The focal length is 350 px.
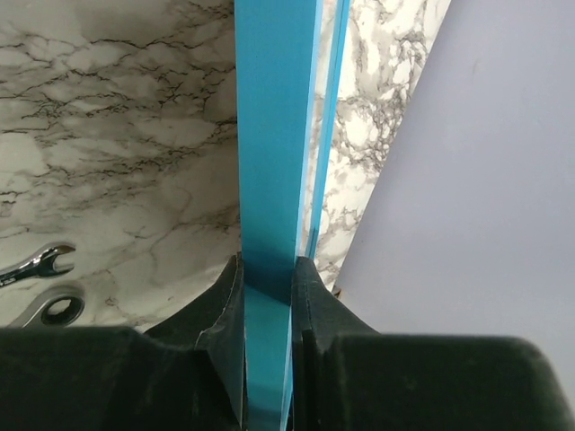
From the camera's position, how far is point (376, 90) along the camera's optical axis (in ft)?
1.69

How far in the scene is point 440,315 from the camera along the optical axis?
2.122 feet

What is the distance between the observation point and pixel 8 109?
0.20 metres

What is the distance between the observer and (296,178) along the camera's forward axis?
4.18 inches

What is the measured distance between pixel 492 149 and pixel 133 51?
0.55 m

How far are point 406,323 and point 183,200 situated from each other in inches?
20.94

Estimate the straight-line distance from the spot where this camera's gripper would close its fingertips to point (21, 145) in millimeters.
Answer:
187

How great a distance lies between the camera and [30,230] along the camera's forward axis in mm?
244

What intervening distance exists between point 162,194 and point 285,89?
249mm

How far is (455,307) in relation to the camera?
630 millimetres

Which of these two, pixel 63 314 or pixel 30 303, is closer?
pixel 30 303

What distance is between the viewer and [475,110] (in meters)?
0.58

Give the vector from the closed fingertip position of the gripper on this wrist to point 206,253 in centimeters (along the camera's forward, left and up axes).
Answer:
(24.5, 8.7, -1.9)

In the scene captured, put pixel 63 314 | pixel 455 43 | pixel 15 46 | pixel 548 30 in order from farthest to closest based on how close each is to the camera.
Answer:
pixel 455 43
pixel 548 30
pixel 63 314
pixel 15 46

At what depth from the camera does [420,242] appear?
2.143ft

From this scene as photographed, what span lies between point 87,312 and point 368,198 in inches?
20.11

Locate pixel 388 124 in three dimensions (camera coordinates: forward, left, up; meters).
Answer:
(0.595, -0.167, 0.162)

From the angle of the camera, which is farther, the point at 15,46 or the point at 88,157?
the point at 88,157

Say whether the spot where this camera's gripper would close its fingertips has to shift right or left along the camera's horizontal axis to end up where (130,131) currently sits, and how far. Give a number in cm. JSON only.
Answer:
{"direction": "left", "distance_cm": 11.5}

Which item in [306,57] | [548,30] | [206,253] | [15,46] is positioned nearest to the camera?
[306,57]

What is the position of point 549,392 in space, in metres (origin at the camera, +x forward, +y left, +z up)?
(0.031, -0.023, -0.015)

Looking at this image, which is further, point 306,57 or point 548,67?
point 548,67

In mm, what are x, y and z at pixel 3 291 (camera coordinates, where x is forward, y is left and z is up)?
(249, 205, -51)

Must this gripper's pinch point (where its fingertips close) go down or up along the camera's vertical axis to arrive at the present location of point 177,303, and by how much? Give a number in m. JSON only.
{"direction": "down", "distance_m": 0.075}

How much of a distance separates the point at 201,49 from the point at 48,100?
119 mm

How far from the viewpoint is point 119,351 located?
0.03 m

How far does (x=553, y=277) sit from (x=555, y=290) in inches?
0.83
